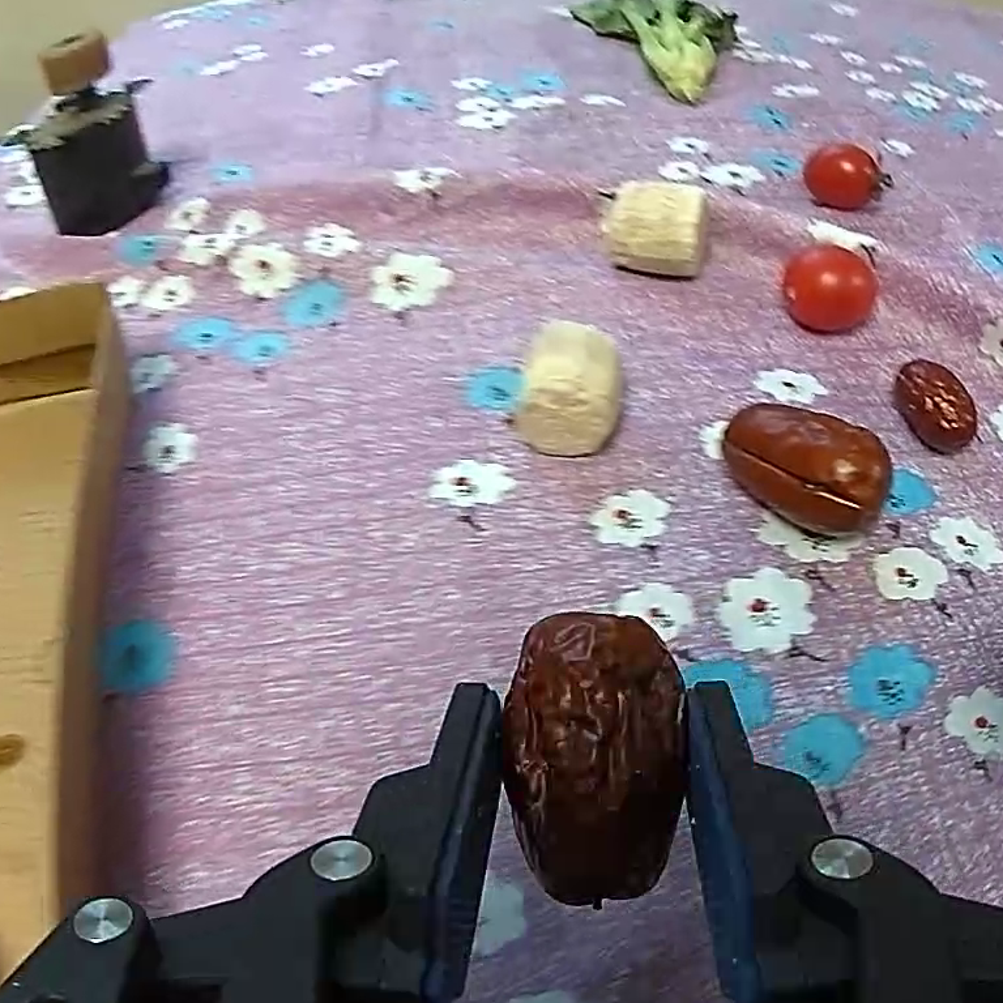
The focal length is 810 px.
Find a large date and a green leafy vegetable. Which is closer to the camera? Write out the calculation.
Large date: pixel (807, 466), depth ~ 19.5 cm
Green leafy vegetable: pixel (666, 35), depth ~ 41.1 cm
Compare the depths: 19.5 < 41.1
Closer to the camera: large date
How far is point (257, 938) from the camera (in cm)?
6.5
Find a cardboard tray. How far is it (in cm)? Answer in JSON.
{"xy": [88, 479], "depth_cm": 17.5}
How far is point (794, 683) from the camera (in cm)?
18.0
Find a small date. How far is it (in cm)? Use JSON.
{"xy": [935, 404], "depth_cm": 22.1}
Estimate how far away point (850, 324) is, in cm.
25.9
